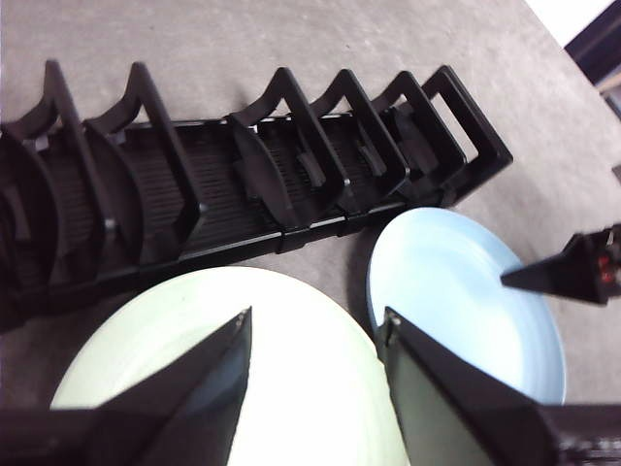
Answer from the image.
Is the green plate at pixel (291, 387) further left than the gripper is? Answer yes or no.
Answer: Yes
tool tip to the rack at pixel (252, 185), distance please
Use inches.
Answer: About 8.9 in
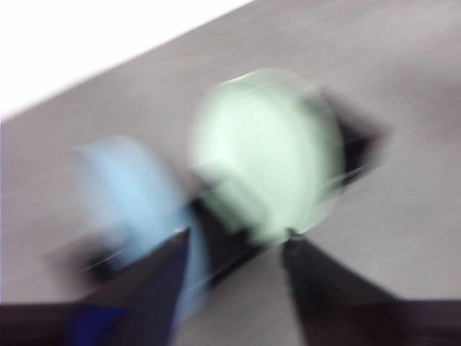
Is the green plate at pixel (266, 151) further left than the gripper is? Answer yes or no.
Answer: No
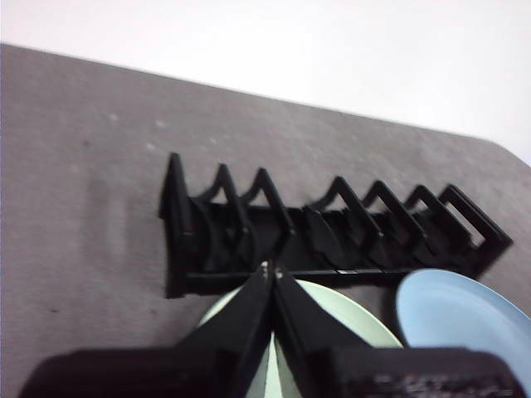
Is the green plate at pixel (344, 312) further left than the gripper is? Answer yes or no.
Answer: No
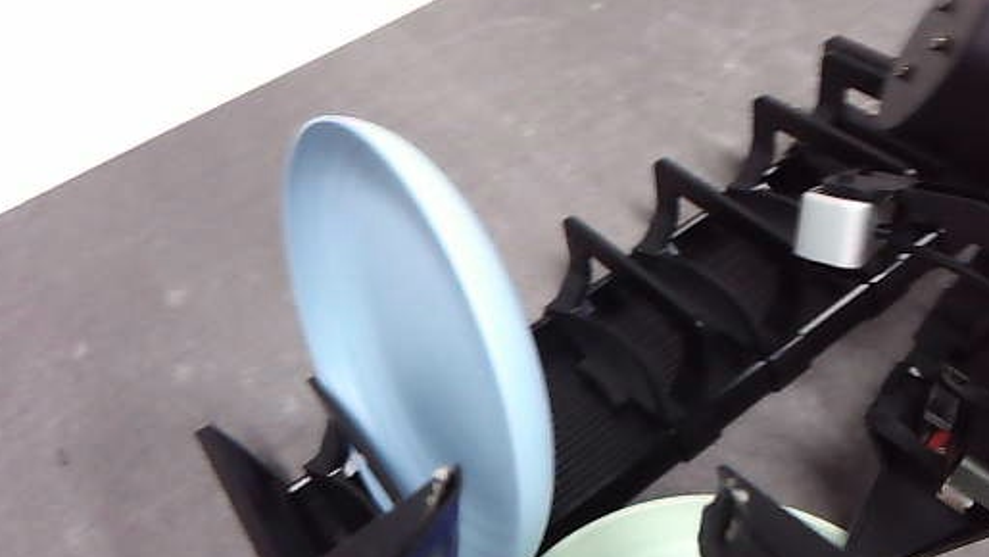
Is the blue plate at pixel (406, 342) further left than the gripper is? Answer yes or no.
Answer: Yes
